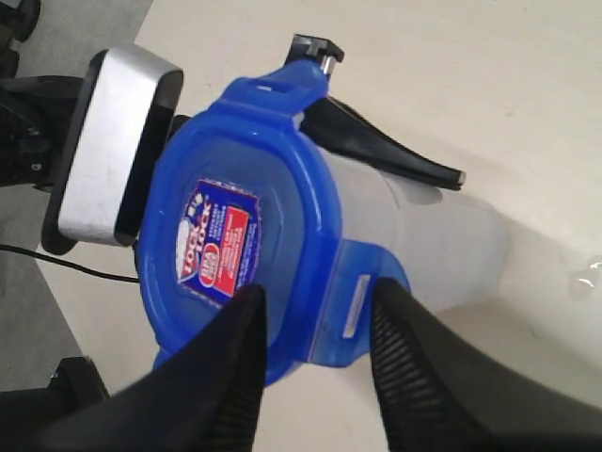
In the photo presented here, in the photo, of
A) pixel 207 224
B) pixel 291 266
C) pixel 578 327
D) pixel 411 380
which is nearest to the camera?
pixel 411 380

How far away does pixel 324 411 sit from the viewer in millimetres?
314

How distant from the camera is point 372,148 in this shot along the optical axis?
0.17m

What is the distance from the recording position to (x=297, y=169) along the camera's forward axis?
12.0 centimetres

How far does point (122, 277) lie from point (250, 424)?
429 millimetres

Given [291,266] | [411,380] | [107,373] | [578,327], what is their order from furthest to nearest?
[107,373], [578,327], [291,266], [411,380]

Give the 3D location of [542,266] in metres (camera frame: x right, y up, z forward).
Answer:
(0.131, -0.032, 0.253)

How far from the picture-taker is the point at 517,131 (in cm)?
27.5

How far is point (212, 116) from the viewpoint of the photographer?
141 millimetres

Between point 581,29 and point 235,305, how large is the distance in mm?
269

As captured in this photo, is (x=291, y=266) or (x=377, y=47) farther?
(x=377, y=47)

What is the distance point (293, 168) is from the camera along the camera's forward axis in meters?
0.12

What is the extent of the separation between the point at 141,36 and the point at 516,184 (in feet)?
1.59

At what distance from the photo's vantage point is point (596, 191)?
0.802ft

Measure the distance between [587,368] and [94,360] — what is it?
447 mm

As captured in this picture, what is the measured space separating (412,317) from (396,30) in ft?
0.98

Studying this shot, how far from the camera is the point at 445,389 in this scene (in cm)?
6.6

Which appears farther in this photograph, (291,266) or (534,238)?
(534,238)

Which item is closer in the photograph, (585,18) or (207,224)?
(207,224)

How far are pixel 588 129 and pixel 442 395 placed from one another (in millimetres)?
241

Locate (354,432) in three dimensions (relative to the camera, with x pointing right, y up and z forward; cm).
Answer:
(3.4, -14.3, 29.8)

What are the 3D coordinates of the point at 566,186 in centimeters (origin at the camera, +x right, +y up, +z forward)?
(14.4, 1.2, 25.3)

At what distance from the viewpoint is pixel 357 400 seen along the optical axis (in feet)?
0.99
